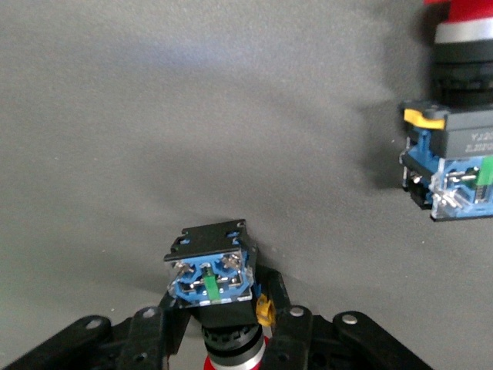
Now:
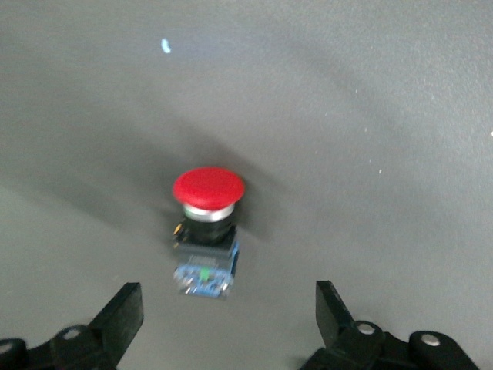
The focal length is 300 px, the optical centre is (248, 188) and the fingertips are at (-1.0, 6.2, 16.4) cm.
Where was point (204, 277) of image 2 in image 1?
[484, 180]
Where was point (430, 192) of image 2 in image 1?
out of view
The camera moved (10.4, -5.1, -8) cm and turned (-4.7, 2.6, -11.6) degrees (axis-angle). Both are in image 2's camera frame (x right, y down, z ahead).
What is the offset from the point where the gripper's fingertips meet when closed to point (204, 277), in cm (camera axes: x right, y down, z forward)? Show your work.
Same point in image 1: (484, 180)
Lens distortion: small
Corrected for the turn = (484, 180) rotated by (4.7, -2.6, 11.6) degrees = (462, 201)
Disparity in x = 462 - 204 = 258 px
Pixels from centre = 462 - 248 = 214 px
Depth = (focal length · move right - pixels from centre · move ahead) / disparity = (300 · 10.4 - 214 · (-8)) / 258 = (3120 - (-1712)) / 258 = 4832 / 258 = 18.7 cm
Right of the camera = (x - centre x) · depth / focal length = (204 - 248) · 18.7 / 300 = -2.7 cm
Down from the camera = (y - centre y) · depth / focal length = (277 - 188) · 18.7 / 300 = 5.5 cm
From the fingertips = (right, down, depth) - fingertips = (-2.7, 5.5, 18.7) - (-1.0, 6.2, 16.4) = (-1.7, -0.7, 2.3) cm
Between the fingers? no
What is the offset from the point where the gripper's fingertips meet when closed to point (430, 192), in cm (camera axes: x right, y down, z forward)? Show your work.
Same point in image 1: out of view, so can't triangulate
Depth by eye ≈ 17.7 cm
Right of the camera ≈ 10.9 cm
Down from the camera ≈ 0.2 cm
From the fingertips = (right, down, depth) - fingertips = (10.9, 0.2, 17.7) - (-1.0, 6.2, 16.4) = (11.9, -6.0, 1.3) cm
Between the fingers? no
